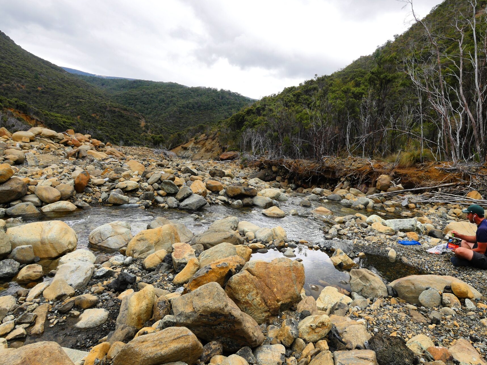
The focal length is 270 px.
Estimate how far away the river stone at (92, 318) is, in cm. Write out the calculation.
Opposite edges: (76, 323), (106, 320)
Actual size ≈ 36.5 cm
Size in pixels = √((106 − 76)² + (323 − 320)²) = 30 px
Depth = focal length × actual size / size in pixels = 270 × 36.5 / 30 = 328.5 cm
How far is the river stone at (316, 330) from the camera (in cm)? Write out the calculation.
Opposite edges: (297, 327), (331, 327)
Actual size ≈ 34.8 cm
Size in pixels = 331 − 297 = 34 px
Depth = focal length × actual size / size in pixels = 270 × 34.8 / 34 = 276.4 cm
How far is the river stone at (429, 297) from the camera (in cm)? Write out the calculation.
Opposite edges: (418, 298), (441, 298)
Actual size ≈ 30.2 cm
Size in pixels = 441 − 418 = 23 px
Depth = focal length × actual size / size in pixels = 270 × 30.2 / 23 = 354.5 cm
